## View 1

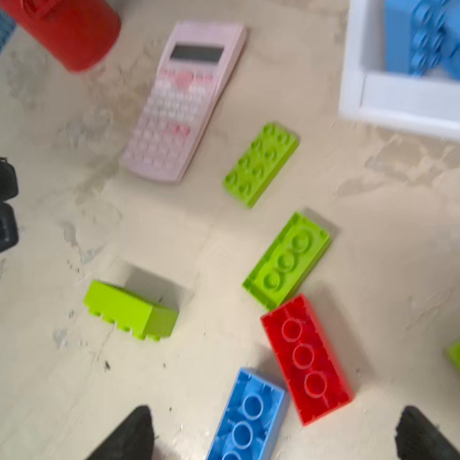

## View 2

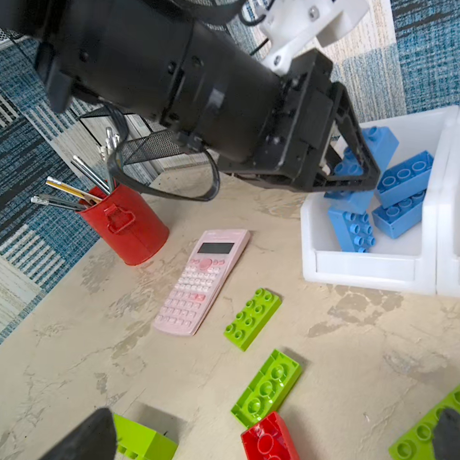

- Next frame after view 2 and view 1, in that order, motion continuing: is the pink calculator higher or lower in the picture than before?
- Higher.
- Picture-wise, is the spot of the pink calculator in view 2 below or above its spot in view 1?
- Below.
